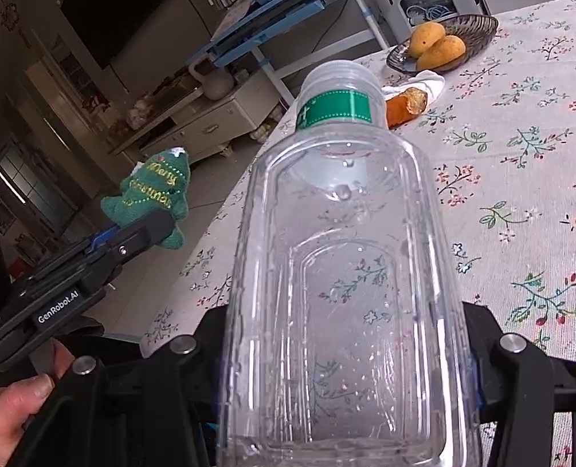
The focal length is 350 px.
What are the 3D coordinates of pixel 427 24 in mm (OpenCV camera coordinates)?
(169, -262, 361)

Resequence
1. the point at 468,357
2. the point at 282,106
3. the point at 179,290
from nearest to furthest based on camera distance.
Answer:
1. the point at 468,357
2. the point at 179,290
3. the point at 282,106

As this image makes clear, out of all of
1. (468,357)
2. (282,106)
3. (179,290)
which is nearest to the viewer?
(468,357)

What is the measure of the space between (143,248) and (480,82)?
1.041ft

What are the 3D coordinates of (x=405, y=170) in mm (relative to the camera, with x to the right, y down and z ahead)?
(34, -18, 97)

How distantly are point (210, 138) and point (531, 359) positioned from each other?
1945mm

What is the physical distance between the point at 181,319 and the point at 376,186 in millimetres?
262

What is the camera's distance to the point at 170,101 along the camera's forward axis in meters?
1.933

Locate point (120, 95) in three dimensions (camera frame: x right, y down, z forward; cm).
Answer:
(-142.9, -107.1, 252.4)

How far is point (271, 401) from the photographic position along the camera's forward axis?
7.2 cm

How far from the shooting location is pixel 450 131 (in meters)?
0.259

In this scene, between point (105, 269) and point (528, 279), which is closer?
point (528, 279)

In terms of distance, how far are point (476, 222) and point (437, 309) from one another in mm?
139

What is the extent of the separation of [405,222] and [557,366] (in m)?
0.057

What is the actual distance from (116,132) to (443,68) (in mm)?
2761

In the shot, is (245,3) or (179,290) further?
(245,3)

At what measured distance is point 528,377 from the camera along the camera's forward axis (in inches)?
2.33

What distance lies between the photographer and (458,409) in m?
0.060

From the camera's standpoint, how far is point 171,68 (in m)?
2.060

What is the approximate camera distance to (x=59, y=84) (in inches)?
121.83

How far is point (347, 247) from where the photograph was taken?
8.9cm

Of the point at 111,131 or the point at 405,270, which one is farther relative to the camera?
the point at 111,131

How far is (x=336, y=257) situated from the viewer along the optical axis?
88 millimetres
